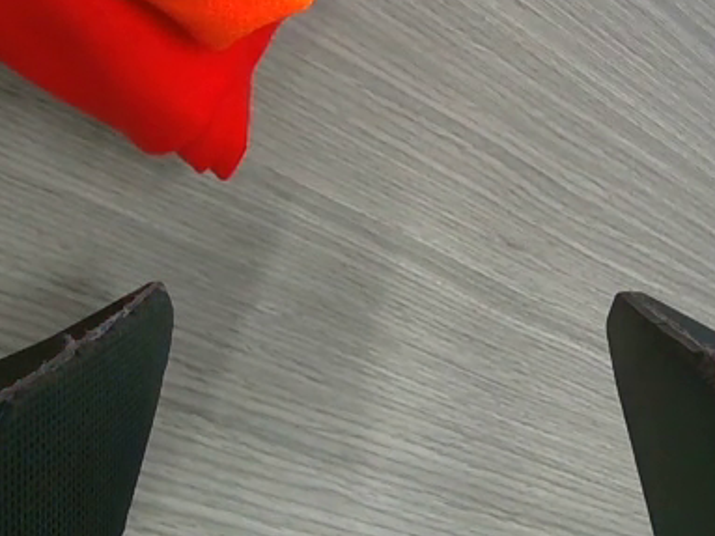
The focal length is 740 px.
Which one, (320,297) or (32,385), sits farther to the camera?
(320,297)

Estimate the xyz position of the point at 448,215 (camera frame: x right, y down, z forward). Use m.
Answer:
(0.030, -0.017, 0.241)

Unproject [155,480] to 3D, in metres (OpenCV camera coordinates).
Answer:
(-0.051, 0.053, 0.193)

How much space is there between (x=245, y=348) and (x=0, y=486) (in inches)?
4.55

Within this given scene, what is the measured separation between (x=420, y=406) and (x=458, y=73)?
112 millimetres

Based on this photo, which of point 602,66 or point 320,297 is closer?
point 320,297

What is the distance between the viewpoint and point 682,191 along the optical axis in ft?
0.977

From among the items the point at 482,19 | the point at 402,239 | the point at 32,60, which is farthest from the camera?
the point at 482,19

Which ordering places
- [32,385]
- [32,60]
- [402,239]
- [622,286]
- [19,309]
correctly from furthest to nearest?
[622,286], [402,239], [19,309], [32,60], [32,385]

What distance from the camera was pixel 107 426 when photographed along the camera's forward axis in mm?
121

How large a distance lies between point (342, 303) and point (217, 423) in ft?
0.160

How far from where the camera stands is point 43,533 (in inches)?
4.02

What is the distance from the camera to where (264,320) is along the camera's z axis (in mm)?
209

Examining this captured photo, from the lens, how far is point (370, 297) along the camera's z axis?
225 mm

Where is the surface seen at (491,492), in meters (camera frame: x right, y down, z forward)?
(0.044, 0.072, 0.240)

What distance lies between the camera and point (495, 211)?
25.0 centimetres

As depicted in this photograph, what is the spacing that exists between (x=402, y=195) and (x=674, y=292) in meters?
0.131

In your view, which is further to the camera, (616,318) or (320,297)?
(320,297)

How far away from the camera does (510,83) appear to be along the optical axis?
258 millimetres

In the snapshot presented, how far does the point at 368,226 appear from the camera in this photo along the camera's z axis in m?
0.227

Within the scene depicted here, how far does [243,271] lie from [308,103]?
0.180 feet

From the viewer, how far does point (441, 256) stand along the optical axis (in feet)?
0.782

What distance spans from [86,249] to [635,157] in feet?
0.683
